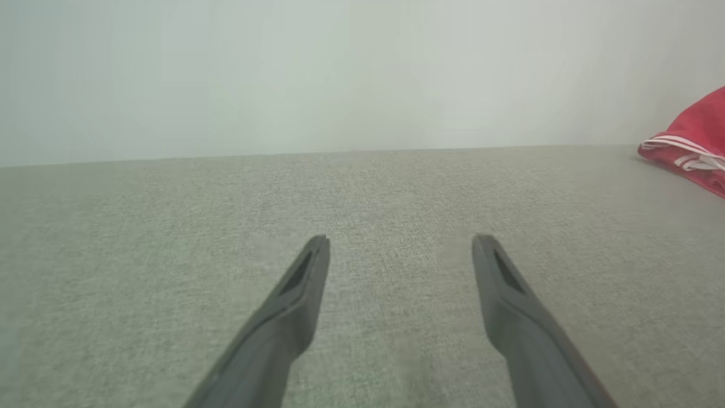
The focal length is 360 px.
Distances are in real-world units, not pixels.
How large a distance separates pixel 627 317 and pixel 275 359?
0.17 meters

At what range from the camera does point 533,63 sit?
1.702 feet

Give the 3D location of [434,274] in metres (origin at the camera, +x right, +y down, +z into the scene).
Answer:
(0.037, 0.036, 0.177)

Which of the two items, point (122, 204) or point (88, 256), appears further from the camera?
point (122, 204)

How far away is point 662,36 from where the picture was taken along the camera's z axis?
540 mm

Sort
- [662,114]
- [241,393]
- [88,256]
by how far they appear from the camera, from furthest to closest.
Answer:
[662,114], [88,256], [241,393]

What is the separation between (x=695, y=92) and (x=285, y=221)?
80.0 centimetres

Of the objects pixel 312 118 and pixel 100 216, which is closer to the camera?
pixel 100 216

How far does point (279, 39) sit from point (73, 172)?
262 mm

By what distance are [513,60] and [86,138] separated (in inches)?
22.06

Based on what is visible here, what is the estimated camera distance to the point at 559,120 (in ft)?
1.88

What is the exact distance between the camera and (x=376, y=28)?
1.498 ft

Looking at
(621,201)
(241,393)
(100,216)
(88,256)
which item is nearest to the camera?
(241,393)

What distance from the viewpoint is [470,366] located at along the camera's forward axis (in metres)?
0.13

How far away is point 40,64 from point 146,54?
106mm

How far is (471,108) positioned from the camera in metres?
0.53

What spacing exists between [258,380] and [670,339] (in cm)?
18.3

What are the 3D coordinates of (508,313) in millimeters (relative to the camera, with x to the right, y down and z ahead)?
(33, 25, 75)

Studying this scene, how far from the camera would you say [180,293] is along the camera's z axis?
0.16m

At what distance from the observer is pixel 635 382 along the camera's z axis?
0.414ft

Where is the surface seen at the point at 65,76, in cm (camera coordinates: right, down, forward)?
(-32.0, -13.7, 41.3)

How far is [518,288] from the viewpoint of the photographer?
8.1cm

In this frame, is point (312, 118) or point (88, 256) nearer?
point (88, 256)
